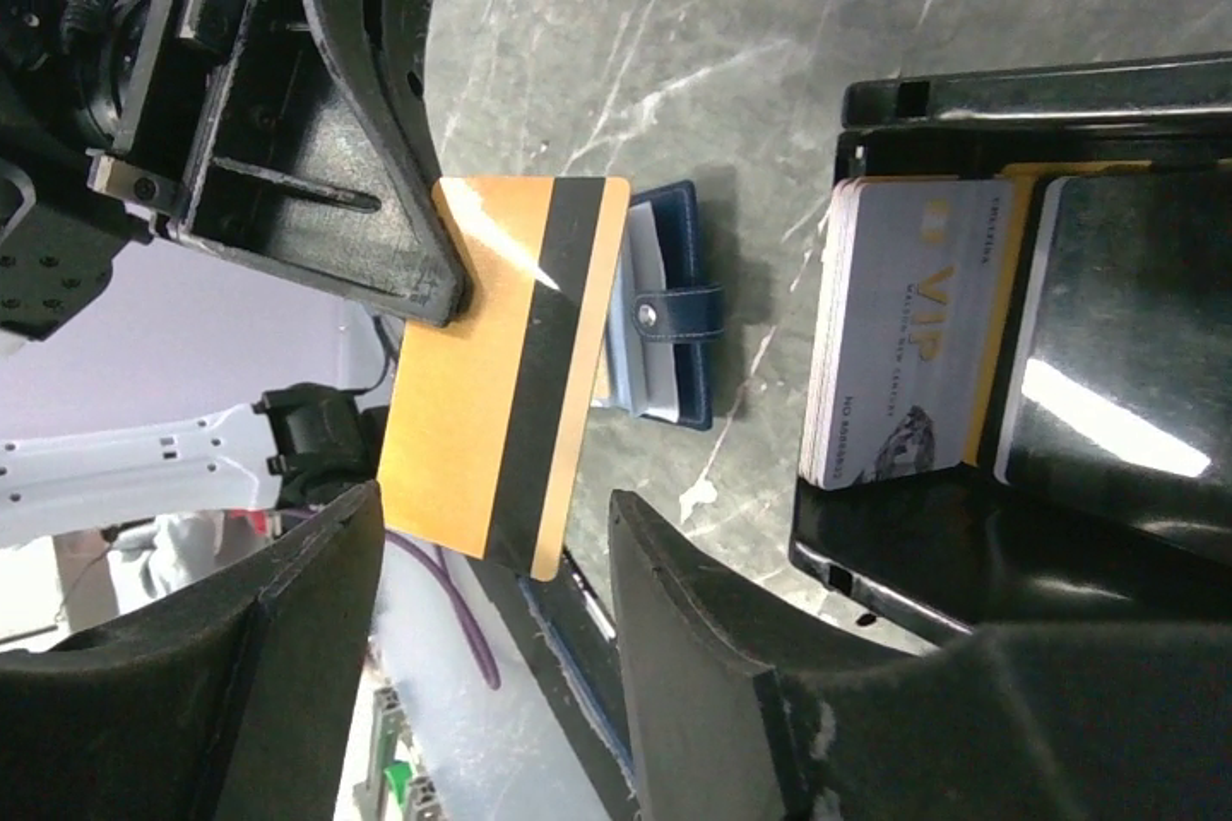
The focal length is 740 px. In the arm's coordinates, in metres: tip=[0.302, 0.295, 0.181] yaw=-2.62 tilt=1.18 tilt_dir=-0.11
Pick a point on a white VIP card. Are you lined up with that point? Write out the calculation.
White VIP card: at (928, 223)
Where the gripper would land if lowered vertically: (563, 485)
Gap right in the picture ~ -0.004 m
Gap up in the picture ~ 0.051 m
Picture right, in the arm's axes = (cos(yaw), sin(yaw)) = (cos(-2.62), sin(-2.62)) = (-0.867, -0.498)
Picture up, in the arm's axes = (-sin(yaw), cos(yaw)) = (0.498, -0.867)
Move = gap right * picture right + gap up * picture up = -0.004 * (-0.867, -0.498) + 0.051 * (0.498, -0.867) = (0.029, -0.042) m
Target = tip + move = (0.302, 0.295) + (0.029, -0.042) = (0.331, 0.253) m
Length of the move = sqrt(0.029**2 + (-0.042)**2) = 0.051 m
Lined up (within 0.02 m)? 0.051 >= 0.02, so no
